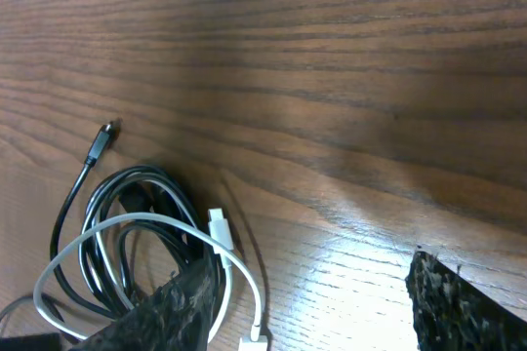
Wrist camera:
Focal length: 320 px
Under 0.4 meters from my fingertips to the black USB plug?
Options: No | Yes

Yes

